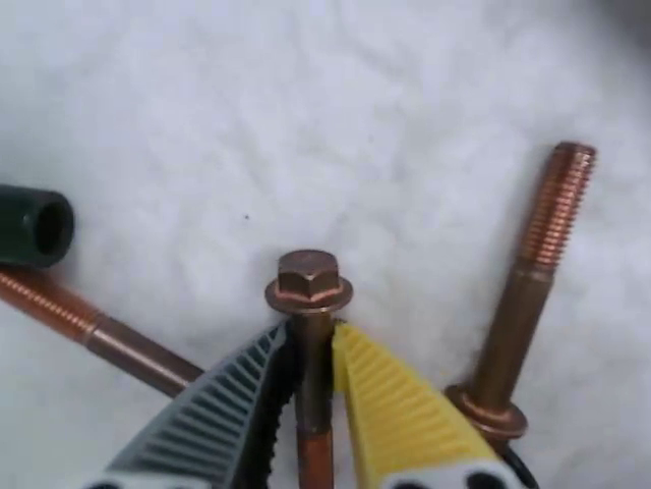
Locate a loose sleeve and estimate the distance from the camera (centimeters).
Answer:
(31, 225), 11.6 centimeters

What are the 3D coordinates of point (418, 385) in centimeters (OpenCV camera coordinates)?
(2.0, 3.0, 9.9)

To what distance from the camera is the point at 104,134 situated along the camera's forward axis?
0.12 m

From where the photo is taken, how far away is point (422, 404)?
3.70 inches

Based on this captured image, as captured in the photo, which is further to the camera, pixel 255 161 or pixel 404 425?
pixel 255 161

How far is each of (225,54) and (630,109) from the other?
102 millimetres

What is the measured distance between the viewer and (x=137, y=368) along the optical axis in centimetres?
13.6

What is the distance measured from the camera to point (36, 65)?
11.9cm

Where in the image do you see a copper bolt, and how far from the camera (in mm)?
(307, 286), 110 mm

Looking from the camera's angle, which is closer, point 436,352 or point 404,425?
point 404,425

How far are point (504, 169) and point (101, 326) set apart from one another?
12.1 cm

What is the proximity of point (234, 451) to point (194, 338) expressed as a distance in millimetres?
63

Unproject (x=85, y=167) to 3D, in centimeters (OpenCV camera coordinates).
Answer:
(-6.6, -2.2, 12.7)

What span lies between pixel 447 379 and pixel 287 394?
0.05 meters

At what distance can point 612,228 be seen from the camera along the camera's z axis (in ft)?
0.41

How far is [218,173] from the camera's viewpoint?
125 mm

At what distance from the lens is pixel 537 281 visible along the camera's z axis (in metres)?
0.12

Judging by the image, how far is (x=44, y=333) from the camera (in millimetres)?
139

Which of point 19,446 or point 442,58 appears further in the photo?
point 19,446
